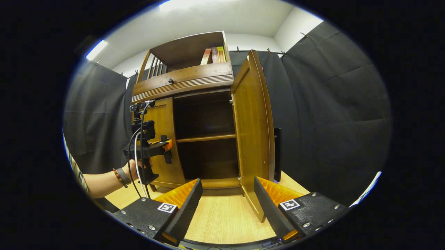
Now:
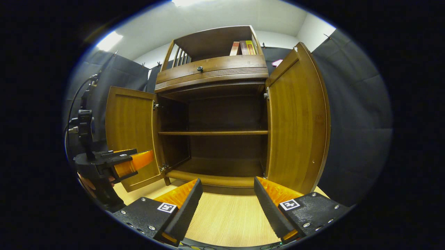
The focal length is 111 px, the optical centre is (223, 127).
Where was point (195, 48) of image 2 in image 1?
[170, 57]
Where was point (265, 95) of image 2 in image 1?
[230, 101]
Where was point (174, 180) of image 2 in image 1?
[158, 187]
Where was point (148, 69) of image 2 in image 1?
[127, 78]
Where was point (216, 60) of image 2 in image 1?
[185, 71]
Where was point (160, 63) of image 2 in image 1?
[137, 72]
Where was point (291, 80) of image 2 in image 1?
[245, 88]
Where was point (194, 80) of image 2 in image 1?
[166, 91]
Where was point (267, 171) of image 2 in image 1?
[240, 172]
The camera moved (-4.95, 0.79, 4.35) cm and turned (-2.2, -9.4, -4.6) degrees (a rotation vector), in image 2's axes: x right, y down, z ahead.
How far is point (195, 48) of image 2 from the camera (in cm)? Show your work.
Same point in image 1: (170, 57)
Lens distortion: too large to triangulate
Estimated depth ≈ 73.9 cm
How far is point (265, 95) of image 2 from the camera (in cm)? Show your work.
Same point in image 1: (230, 101)
Lens distortion: too large to triangulate
Estimated depth ≈ 40.8 cm
